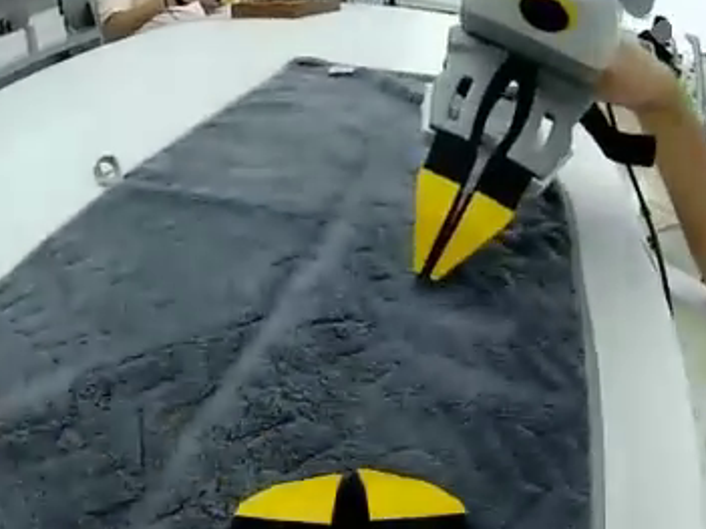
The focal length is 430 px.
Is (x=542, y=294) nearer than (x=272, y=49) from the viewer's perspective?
Yes

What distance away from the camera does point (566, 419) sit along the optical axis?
0.486ft

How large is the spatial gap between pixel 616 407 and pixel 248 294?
0.18m

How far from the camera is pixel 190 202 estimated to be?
25.7 centimetres

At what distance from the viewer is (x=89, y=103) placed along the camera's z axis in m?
0.47

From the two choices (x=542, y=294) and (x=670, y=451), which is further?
(x=542, y=294)

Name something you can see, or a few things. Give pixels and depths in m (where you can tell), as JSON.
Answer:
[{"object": "dark grey towel", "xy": [196, 348], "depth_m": 0.167}, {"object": "small metal ring", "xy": [105, 169]}]

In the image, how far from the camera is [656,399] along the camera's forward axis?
0.523 feet

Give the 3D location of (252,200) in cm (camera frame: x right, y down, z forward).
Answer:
(-6.3, -4.1, 26.1)

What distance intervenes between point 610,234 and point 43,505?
14.01 inches

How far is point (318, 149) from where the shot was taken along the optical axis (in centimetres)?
32.2

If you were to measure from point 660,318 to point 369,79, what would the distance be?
41.4cm

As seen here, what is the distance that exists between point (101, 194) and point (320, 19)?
1.06 meters

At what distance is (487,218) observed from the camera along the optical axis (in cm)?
19.0

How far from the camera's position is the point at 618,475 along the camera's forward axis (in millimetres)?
131

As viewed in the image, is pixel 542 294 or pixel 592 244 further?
pixel 592 244

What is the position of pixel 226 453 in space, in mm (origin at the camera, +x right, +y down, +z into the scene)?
(-44, 65, 132)

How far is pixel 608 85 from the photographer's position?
0.674 feet
